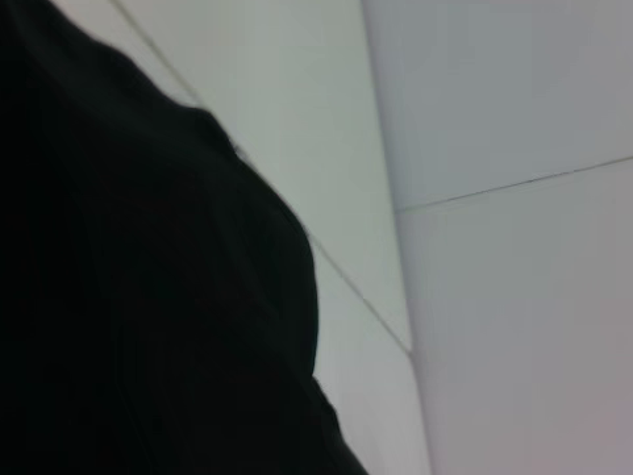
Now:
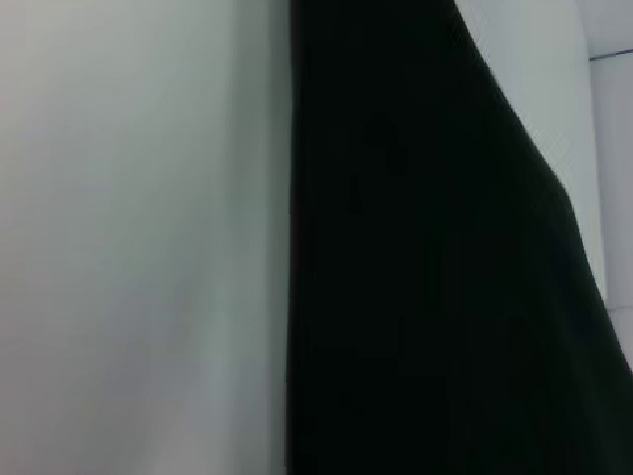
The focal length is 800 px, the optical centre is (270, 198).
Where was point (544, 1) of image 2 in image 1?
out of view
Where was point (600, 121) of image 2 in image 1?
[373, 35]
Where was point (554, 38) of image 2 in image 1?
out of view
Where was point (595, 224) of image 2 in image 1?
[370, 138]
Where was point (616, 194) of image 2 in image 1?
[391, 104]
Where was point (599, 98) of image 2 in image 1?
[370, 11]
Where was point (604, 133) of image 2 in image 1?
[377, 46]
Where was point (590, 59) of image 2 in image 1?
out of view
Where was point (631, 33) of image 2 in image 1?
out of view
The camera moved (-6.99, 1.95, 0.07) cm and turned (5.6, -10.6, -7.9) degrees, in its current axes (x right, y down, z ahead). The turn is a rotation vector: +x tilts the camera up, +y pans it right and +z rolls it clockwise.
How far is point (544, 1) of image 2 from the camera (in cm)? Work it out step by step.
In image 1: out of view, so can't triangulate
Depth ≈ 74.6 cm
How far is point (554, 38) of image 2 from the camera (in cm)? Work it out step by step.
In image 1: out of view, so can't triangulate
Depth ≈ 78.3 cm
